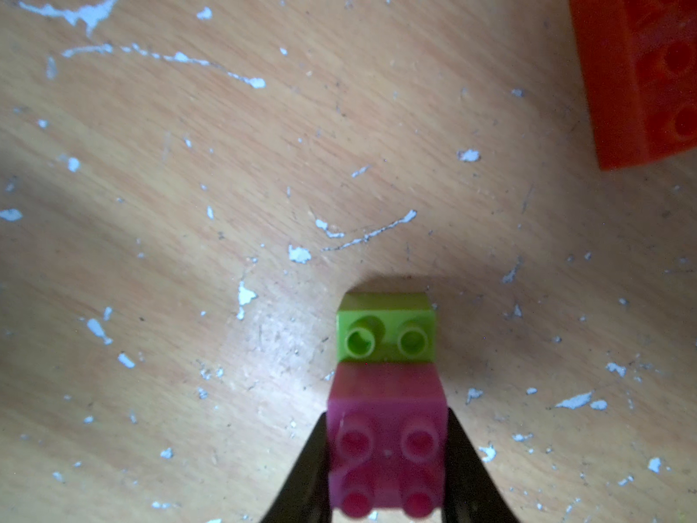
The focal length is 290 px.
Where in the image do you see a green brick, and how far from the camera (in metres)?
[385, 336], 0.092 metres

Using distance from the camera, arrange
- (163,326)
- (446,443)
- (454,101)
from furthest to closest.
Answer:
(163,326) > (454,101) > (446,443)

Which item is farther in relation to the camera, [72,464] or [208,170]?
[72,464]

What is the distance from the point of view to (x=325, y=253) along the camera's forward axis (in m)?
0.110

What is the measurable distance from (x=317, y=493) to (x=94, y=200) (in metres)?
0.119

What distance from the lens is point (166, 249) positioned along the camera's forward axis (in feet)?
0.377

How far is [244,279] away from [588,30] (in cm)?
14.0

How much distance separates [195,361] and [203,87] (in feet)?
0.308

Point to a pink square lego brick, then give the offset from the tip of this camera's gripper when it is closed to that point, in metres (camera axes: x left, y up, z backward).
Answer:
(387, 448), offset (-0.001, 0.005, 0.020)

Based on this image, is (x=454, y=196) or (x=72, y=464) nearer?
(x=454, y=196)

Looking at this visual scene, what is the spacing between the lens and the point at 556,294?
0.105 m

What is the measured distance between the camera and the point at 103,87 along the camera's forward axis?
10.8cm

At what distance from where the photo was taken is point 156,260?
116 millimetres

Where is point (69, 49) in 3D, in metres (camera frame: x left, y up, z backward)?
(0.093, 0.066, -0.107)

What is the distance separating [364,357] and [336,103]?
3.17 inches

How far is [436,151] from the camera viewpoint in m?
0.101

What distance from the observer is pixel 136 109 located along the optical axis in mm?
108

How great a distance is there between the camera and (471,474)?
6.3 centimetres

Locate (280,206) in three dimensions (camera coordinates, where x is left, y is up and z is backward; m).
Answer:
(0.024, 0.019, -0.109)
